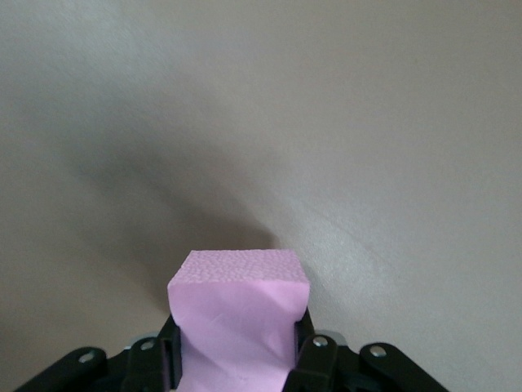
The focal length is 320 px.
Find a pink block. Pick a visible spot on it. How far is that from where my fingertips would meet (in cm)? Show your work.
Where the fingertips would meet: at (242, 312), depth ≈ 16.4 cm
Pink block: at (238, 301), depth ≈ 13.1 cm
Ahead = object depth - fingertip depth = 13.1 - 16.4 = -3.3 cm
Right of the fingertips ≈ 0.1 cm
Down from the fingertips ≈ -1.7 cm
Straight-line distance = √(ahead² + right² + down²) = √((-3.3)² + 0.1² + (-1.7)²) = 3.7 cm
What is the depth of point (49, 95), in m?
0.202
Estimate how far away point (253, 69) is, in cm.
20.9
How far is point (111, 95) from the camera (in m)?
0.204
